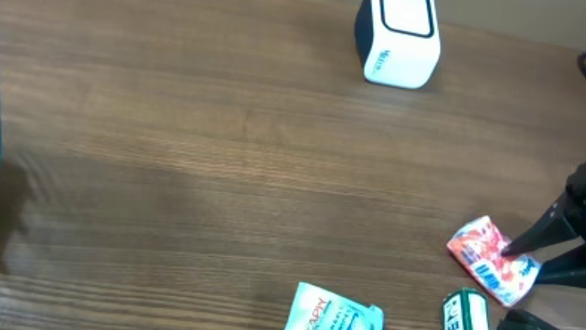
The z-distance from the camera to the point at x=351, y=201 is 477 mm.
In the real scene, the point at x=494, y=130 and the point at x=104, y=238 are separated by 487 mm, point to point.
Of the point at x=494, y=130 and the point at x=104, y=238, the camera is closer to the point at x=104, y=238.
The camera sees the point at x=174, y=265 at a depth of 377 mm.
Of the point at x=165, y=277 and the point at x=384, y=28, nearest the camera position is the point at x=165, y=277.
